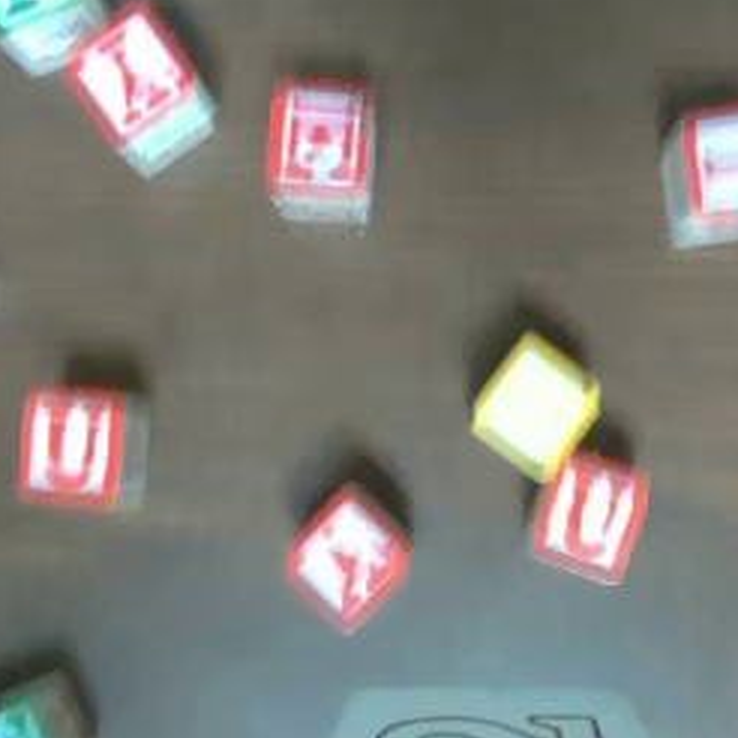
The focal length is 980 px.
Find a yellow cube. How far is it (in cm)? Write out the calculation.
Pixel: (538, 406)
Edges: (501, 455), (571, 361)
Apparent span = √((571 − 501)² + (455 − 361)²) = 117 px
Real span ≈ 3.6 cm
Distance = focal length × real span ÷ apparent span = 980 × 3.6 ÷ 117 = 30.2 cm
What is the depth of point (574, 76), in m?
0.32
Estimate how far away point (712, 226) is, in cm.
31.3
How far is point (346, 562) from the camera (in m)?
0.30
